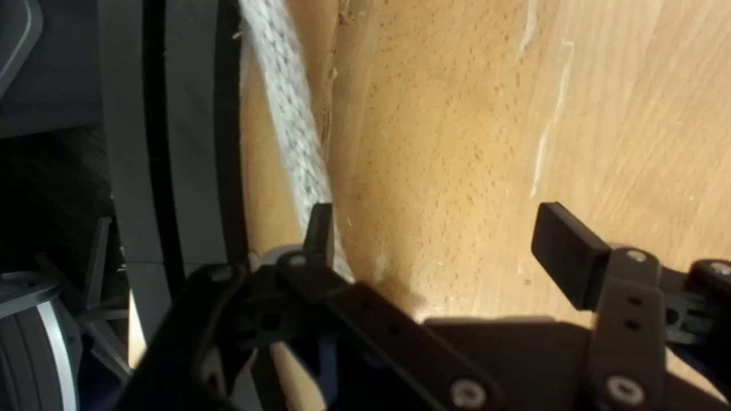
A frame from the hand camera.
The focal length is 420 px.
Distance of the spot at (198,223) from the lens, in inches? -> As far as I can tell, the spot at (198,223) is 7.9 inches from the camera.
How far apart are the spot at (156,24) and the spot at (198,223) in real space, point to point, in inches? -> A string stretched from the spot at (156,24) to the spot at (198,223) would measure 3.6 inches.
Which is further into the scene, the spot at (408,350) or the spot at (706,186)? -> Comparing how far the spot at (408,350) and the spot at (706,186) are from the camera, the farther is the spot at (706,186).
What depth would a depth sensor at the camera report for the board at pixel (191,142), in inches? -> Looking through the camera, the board at pixel (191,142) is about 7.6 inches away.
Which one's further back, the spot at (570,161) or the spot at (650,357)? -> Comparing the spot at (570,161) with the spot at (650,357), the object at greater depth is the spot at (570,161).
